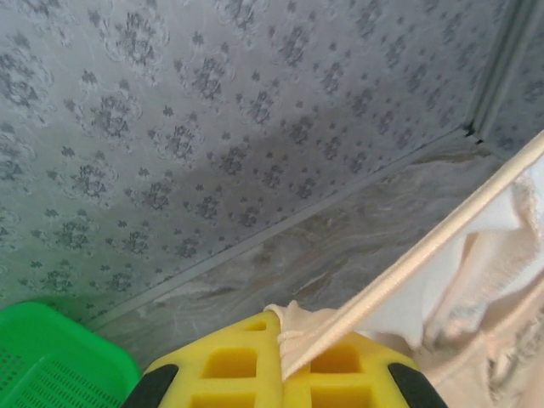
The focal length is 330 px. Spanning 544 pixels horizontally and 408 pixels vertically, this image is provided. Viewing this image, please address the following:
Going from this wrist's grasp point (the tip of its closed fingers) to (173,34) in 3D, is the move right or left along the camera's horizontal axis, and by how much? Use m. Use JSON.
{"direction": "left", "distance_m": 0.105}

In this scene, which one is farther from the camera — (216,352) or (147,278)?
(147,278)

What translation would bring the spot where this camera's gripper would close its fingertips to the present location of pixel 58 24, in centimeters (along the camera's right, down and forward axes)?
(-19.0, -19.1, 19.3)

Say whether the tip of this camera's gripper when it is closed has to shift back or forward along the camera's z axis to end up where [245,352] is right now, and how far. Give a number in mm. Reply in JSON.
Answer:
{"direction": "back", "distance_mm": 22}

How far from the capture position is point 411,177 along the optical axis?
638 millimetres

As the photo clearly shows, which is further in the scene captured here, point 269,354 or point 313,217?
point 313,217

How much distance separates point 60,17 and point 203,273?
39.4 cm

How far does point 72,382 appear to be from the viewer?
454 mm

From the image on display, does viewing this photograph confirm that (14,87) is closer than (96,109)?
Yes

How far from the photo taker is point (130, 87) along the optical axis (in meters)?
0.35

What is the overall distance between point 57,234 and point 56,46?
0.23 metres

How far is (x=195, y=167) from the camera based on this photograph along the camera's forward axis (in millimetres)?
457

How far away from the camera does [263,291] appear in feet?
1.72

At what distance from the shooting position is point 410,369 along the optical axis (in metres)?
0.06

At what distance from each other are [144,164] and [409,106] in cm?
46.6

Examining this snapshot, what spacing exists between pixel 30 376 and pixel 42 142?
35.5 cm

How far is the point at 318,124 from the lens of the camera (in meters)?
0.52

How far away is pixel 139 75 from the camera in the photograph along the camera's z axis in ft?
1.13

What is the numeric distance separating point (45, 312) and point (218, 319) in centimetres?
22.8

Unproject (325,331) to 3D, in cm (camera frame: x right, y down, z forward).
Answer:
(1.0, 2.7, 7.0)

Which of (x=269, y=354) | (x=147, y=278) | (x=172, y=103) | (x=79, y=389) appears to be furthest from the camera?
(x=147, y=278)

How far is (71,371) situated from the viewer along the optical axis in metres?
0.46

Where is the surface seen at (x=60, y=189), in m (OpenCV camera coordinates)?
(-0.248, -0.018, 0.381)

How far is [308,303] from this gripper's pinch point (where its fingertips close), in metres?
0.43

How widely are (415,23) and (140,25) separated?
38.4cm

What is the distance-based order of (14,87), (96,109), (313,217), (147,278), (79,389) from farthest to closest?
(313,217), (147,278), (79,389), (96,109), (14,87)

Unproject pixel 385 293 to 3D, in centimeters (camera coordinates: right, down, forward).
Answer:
(2.3, 1.9, 6.9)
